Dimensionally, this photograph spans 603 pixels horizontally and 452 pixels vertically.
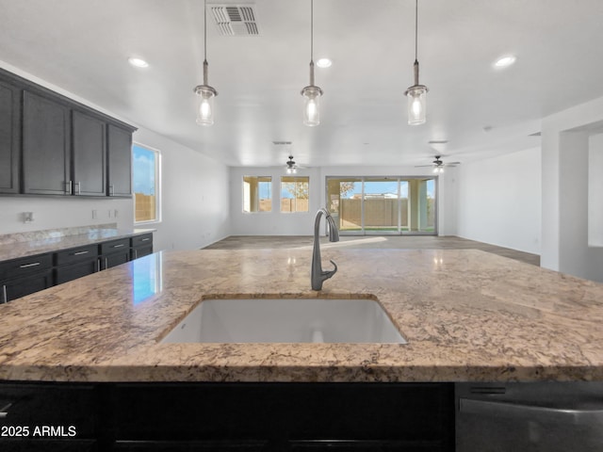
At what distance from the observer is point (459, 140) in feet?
21.2

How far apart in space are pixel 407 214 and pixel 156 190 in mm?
8380

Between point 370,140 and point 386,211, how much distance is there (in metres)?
5.05

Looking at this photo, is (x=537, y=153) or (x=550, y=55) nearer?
(x=550, y=55)

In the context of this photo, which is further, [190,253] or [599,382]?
[190,253]

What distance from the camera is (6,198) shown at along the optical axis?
302 cm

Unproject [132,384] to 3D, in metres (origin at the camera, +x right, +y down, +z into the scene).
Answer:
(-0.33, 0.31, 0.61)

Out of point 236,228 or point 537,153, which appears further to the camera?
point 236,228

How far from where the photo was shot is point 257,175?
1093 centimetres

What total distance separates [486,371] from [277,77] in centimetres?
332

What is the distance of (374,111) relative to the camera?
177 inches

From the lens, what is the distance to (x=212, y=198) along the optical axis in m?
9.12

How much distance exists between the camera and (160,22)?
229 cm

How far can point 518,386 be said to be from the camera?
23.5 inches

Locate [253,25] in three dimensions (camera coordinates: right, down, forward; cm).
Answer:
(-34, -143, 221)

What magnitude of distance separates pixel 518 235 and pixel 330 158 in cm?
520

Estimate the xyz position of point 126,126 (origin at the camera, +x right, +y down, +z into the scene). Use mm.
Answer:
(-2422, -1378, 4289)

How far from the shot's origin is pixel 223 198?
10.3 metres

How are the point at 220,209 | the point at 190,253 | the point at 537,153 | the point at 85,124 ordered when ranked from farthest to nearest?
the point at 220,209, the point at 537,153, the point at 85,124, the point at 190,253

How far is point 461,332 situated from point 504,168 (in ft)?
30.0

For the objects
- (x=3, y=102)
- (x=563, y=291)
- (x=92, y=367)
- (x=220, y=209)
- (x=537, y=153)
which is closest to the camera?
(x=92, y=367)

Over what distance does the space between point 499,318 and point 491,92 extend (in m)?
3.91

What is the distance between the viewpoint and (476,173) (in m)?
9.48
